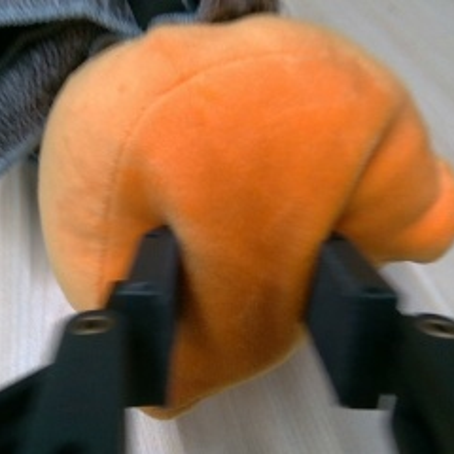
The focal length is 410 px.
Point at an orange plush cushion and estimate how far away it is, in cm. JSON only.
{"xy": [235, 133], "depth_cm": 8.3}
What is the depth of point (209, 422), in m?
0.153
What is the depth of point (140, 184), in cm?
8.8
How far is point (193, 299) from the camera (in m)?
0.092
